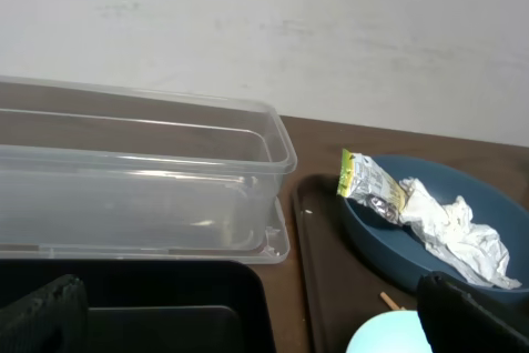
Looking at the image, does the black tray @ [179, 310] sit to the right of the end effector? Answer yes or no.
no
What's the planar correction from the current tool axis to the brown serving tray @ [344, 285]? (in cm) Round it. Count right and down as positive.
8, 16
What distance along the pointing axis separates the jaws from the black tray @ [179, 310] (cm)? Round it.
12
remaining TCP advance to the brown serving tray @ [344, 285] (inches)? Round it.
7
